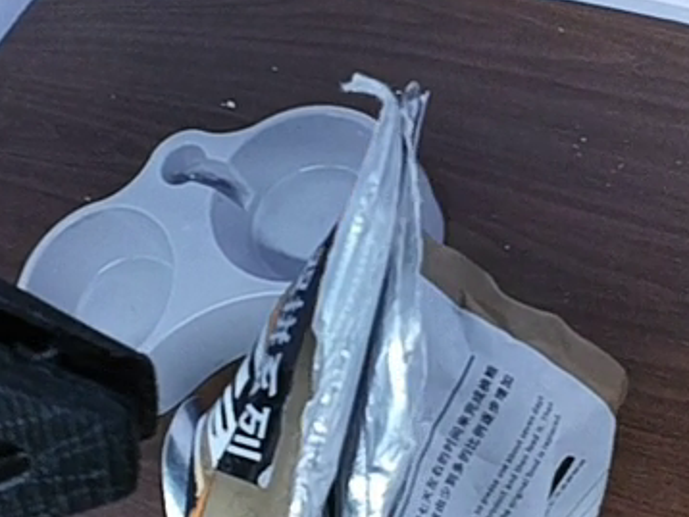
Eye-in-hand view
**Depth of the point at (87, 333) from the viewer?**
9.6 centimeters.

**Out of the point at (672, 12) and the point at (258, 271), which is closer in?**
The point at (258, 271).

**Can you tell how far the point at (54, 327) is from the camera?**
9.3 centimeters.

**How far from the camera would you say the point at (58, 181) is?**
52.9 centimeters.

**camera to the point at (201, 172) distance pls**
43.6 centimeters.

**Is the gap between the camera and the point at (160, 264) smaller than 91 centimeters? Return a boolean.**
True

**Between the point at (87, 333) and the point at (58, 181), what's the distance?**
48.8 centimeters.

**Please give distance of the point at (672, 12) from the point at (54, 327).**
53.5 centimeters.

